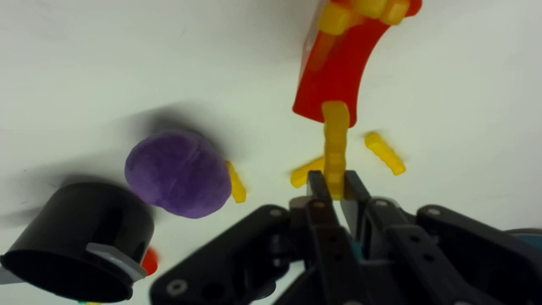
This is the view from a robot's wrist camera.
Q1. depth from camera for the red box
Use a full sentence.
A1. The distance from the camera to the red box comes out to 7.0 inches.

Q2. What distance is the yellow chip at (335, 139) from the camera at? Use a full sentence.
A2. Along the camera's viewing axis, the yellow chip at (335, 139) is 6.2 inches out.

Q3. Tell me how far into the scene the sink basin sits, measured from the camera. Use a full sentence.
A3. I can't spot any sink basin.

